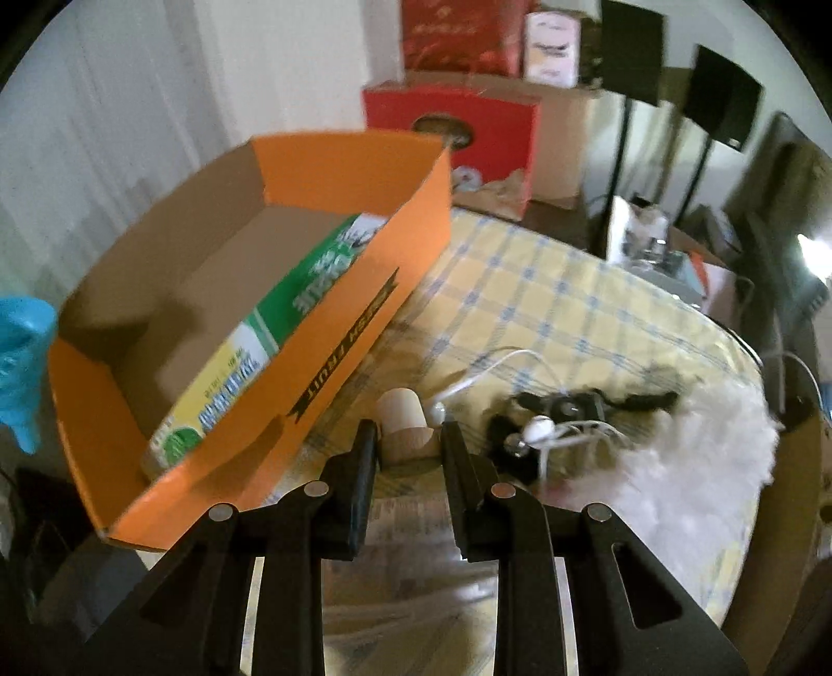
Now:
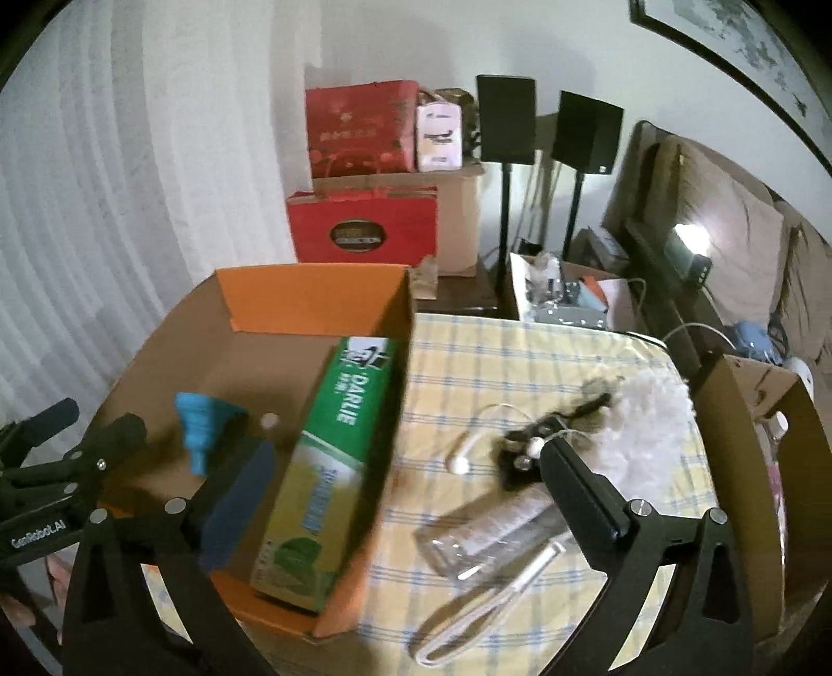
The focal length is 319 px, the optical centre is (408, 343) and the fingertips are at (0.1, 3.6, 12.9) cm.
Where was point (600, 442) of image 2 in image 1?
[629, 469]
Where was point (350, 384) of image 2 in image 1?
[329, 265]
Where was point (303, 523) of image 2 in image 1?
[201, 415]
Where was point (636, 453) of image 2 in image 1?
[674, 513]
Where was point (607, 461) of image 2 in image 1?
[626, 510]
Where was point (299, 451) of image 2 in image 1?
[238, 331]
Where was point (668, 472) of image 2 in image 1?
[701, 567]
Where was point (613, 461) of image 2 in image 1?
[635, 514]
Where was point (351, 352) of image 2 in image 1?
[352, 231]
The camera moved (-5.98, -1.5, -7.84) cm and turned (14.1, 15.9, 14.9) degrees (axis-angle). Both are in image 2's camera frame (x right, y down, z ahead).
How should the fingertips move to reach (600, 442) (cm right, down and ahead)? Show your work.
In image 1: (629, 469)
Lens distortion: too large to triangulate
Depth ≈ 17.5 cm
Right of the camera ≈ 12.6 cm
Down from the camera ≈ 6.5 cm
From the fingertips = (right, down, depth) − fingertips = (12.6, 6.5, 17.5) − (0.1, 3.6, 12.9) = (12.5, 2.9, 4.6) cm
Is that point where the fingertips would close? no
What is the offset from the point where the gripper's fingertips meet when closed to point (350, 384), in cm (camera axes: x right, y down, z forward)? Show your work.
In image 1: (329, 265)
Lens distortion: small
Without the rotation = (329, 265) rotated by (-14.1, -15.9, -14.9) degrees = (219, 377)
Parallax in x = 219 − 350 = -131 px
Pixels from centre = 219 − 408 = -189 px
Depth = (focal length × move right − pixels from centre × move ahead) ÷ parallax = (319 × (-5.98) − (-189) × (-7.84)) ÷ (-131) = (-1907.62 − 1481.76) ÷ (-131) = -3389.38 ÷ (-131) = 25.9 cm
Right of the camera = (x − centre x) × depth ÷ focal length = (350 − 408) × 25.9 ÷ 319 = -4.7 cm
Down from the camera = (y − centre y) × depth ÷ focal length = (384 − 343) × 25.9 ÷ 319 = 3.3 cm
From the fingertips = (right, down, depth) − fingertips = (-4.7, 3.3, 25.9) − (0.1, 3.6, 12.9) = (-4.8, -0.3, 13.0) cm
Is that point where the fingertips would close? no
